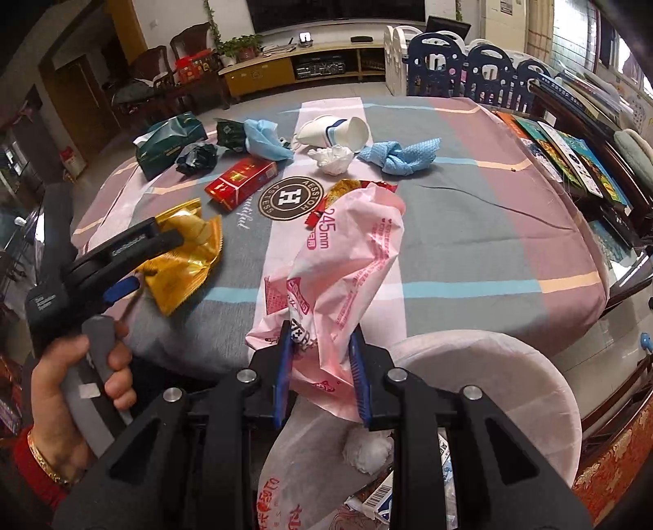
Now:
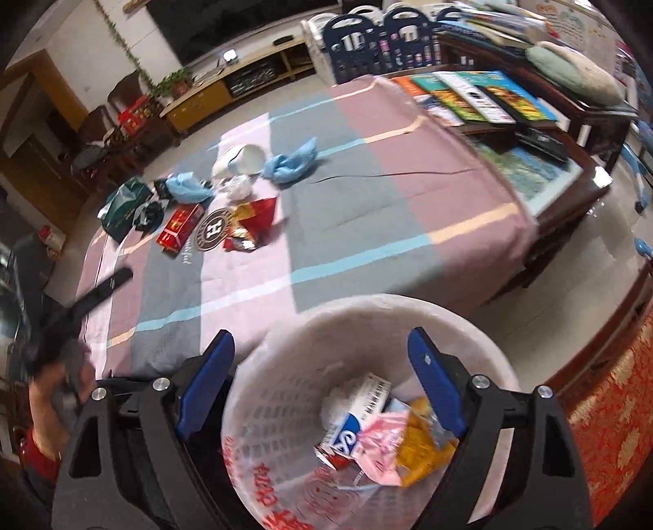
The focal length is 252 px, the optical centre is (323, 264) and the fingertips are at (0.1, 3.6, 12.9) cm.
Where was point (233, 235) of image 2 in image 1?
[325, 212]
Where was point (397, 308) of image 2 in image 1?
[517, 353]
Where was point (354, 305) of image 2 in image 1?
[480, 342]
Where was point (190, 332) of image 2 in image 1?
[235, 321]
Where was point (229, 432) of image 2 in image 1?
[277, 472]
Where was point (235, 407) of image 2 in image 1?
[296, 443]
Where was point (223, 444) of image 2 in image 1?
[261, 486]
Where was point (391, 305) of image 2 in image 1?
[512, 348]
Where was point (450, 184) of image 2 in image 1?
[555, 238]
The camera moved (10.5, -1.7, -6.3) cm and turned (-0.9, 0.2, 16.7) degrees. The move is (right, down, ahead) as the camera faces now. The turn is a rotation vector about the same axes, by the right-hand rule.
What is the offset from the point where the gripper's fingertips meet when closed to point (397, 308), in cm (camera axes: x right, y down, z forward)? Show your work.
Match in image 1: (517, 353)
Lens distortion: too large to triangulate
Depth ≈ 21.8 cm
Right of the camera ≈ 6.7 cm
Down from the camera ≈ 4.0 cm
From the fingertips = (right, down, depth) - fingertips = (6.7, 4.0, 21.8) - (0.1, 3.6, 12.9) = (6.6, 0.4, 8.9) cm
Between the fingers? no
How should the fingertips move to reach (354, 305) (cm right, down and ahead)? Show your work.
Match in image 1: (480, 342)
Lens distortion: too large to triangulate
Depth ≈ 23.0 cm
Right of the camera = (x - centre x) × depth / focal length = (354 - 323) × 23.0 / 252 = 2.8 cm
Down from the camera = (y - centre y) × depth / focal length = (305 - 264) × 23.0 / 252 = 3.7 cm
From the fingertips = (right, down, depth) - fingertips = (2.8, 3.7, 23.0) - (0.1, 3.6, 12.9) = (2.7, 0.1, 10.1) cm
Between the fingers? no
